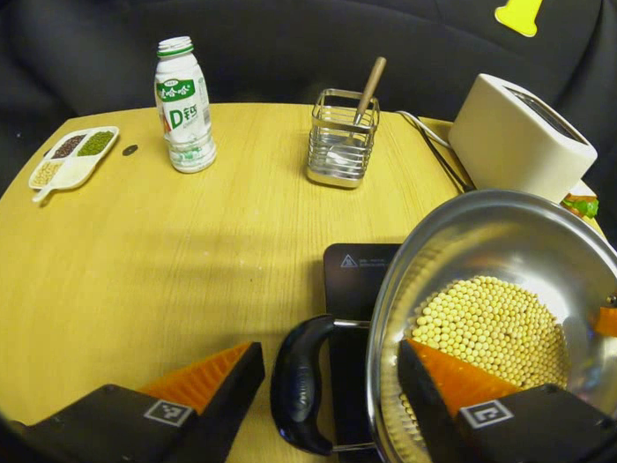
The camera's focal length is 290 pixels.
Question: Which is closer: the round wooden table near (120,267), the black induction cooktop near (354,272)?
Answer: black induction cooktop

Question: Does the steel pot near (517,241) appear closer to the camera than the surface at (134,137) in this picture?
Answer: yes

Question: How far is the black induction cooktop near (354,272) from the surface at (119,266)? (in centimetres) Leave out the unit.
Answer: 25.0

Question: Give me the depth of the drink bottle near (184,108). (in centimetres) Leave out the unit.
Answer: 27.4

